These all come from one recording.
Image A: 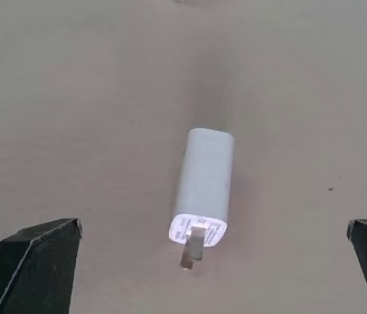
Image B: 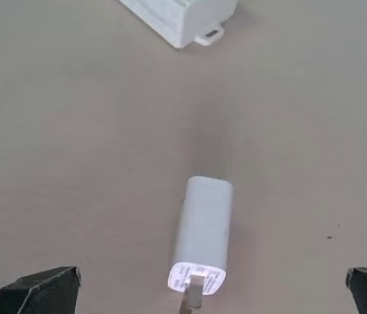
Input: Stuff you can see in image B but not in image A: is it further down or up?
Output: up
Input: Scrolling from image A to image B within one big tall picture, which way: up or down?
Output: up
